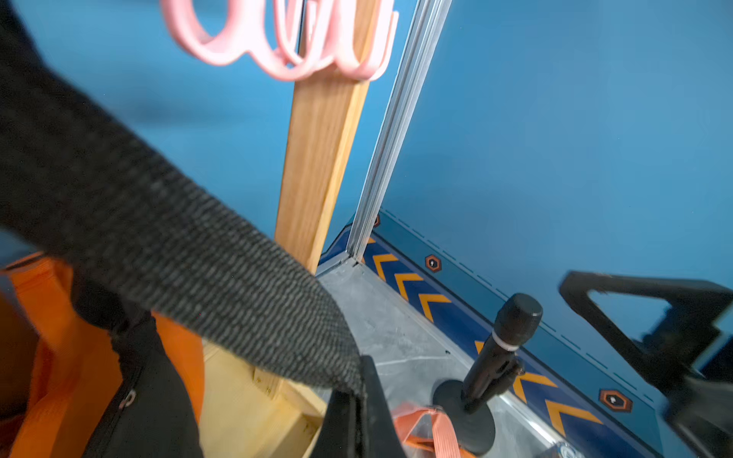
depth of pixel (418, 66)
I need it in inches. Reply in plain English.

Pixel (418, 66) appears at a camera distance of 20.0 in.

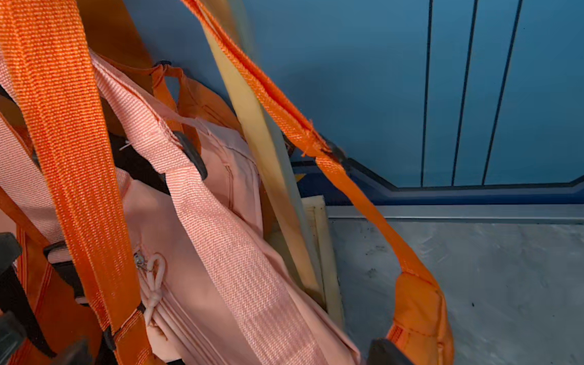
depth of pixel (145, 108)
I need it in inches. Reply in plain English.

Pixel (145, 108) appears at a camera distance of 6.3 in.

